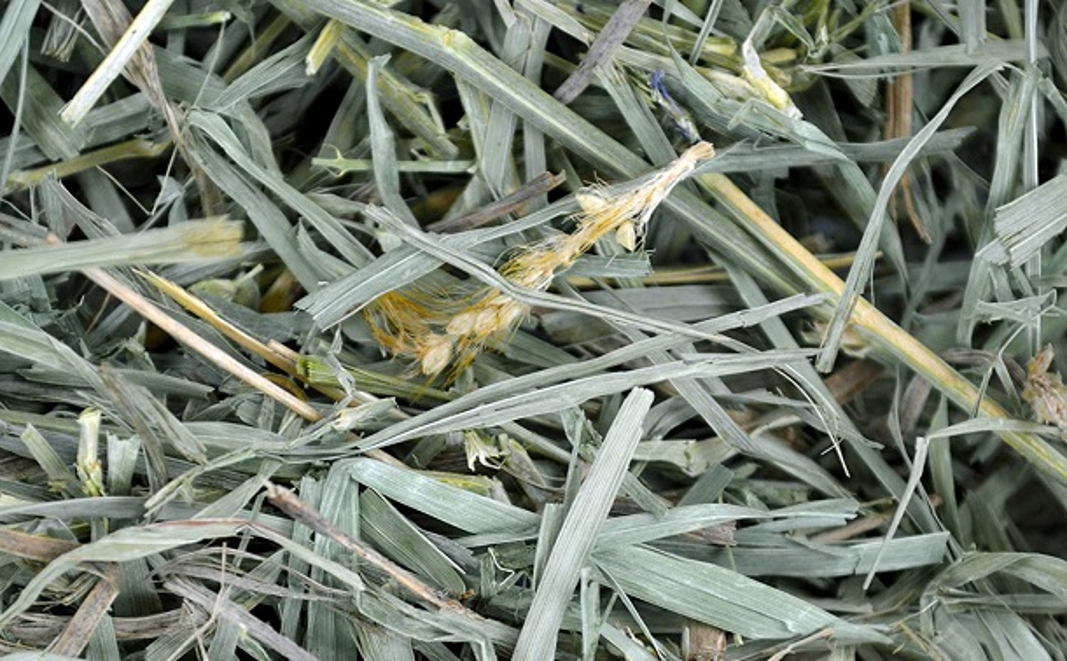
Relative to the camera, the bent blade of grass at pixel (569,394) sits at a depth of 22 cm.
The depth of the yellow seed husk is 22 cm.
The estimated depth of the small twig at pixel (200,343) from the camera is 22 cm.
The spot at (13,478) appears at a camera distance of 22 cm.
